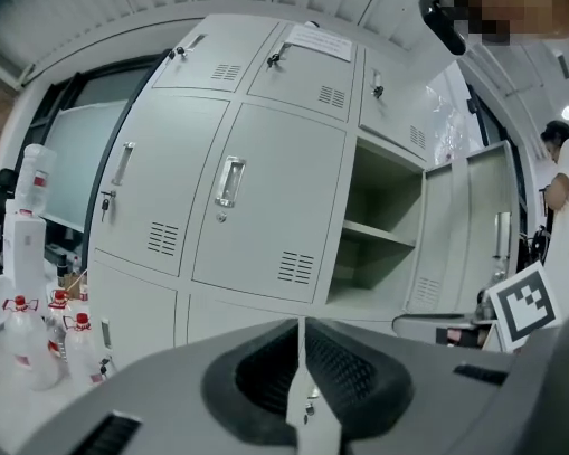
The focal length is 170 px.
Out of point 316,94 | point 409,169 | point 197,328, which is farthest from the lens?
point 409,169

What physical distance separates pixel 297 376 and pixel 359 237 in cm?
49.4

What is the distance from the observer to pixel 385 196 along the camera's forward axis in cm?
66.7

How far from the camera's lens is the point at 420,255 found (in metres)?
0.378

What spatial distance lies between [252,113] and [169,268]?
1.293 ft

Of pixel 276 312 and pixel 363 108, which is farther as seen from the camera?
pixel 363 108

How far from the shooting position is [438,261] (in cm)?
31.5

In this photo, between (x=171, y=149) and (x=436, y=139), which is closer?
(x=171, y=149)

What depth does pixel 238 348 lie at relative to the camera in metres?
0.064

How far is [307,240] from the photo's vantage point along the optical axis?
0.353m

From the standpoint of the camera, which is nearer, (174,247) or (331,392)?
(331,392)

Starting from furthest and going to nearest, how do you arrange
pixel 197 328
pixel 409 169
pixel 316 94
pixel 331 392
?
1. pixel 409 169
2. pixel 316 94
3. pixel 197 328
4. pixel 331 392

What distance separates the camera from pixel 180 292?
0.318 meters

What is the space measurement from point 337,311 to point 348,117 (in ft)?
1.609

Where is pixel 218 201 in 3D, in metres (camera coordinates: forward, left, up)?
(0.340, 0.137, 0.054)

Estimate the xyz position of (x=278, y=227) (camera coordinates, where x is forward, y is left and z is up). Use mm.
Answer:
(349, 12, 0)

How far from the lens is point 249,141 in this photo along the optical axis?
355 millimetres

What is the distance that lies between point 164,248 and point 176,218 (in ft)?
0.225

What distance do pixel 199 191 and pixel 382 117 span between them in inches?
20.28

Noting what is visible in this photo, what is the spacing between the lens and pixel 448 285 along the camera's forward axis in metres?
0.265

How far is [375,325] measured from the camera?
353mm

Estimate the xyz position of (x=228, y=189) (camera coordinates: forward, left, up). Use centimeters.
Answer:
(34.4, 11.7, 8.0)

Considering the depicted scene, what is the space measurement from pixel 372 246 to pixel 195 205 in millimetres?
686
